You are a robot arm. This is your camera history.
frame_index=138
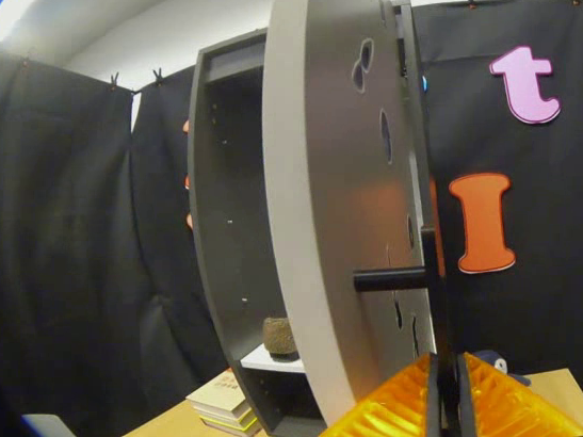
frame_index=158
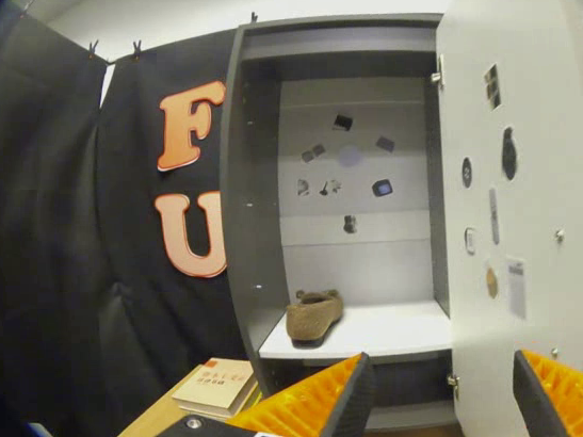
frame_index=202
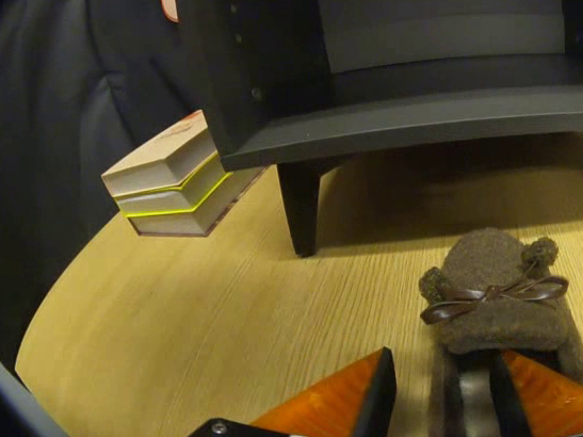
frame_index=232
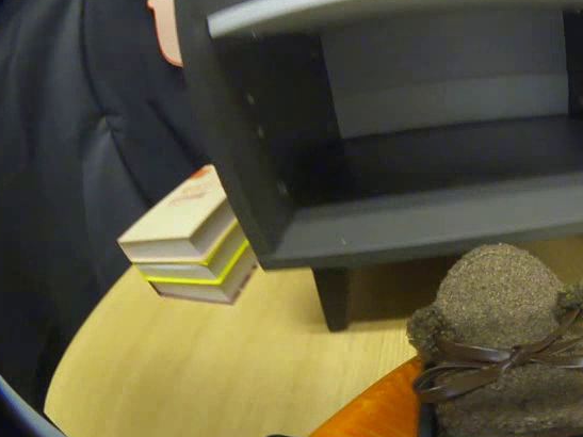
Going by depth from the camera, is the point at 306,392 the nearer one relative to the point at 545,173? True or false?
False.
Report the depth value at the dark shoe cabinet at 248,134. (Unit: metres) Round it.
0.25 m.
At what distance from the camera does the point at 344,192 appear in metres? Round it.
0.31 m.
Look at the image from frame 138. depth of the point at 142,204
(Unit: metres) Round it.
1.30 m.
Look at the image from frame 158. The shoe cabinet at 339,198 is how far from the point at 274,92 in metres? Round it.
0.32 m.
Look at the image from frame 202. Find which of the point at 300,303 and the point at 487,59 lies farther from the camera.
The point at 487,59.
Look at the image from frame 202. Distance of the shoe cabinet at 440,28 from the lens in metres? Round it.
0.35 m.
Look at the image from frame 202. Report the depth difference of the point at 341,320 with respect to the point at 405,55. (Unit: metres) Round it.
-0.15 m.
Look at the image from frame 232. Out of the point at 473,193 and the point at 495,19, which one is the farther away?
The point at 495,19.
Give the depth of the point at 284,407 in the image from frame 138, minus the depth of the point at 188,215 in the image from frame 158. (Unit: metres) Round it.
-0.44 m.
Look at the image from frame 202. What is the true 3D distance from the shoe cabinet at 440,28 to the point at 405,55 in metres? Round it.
0.06 m.
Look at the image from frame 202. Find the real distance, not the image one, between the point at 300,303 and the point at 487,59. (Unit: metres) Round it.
0.36 m.
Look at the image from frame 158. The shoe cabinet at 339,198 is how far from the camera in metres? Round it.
0.79 m.
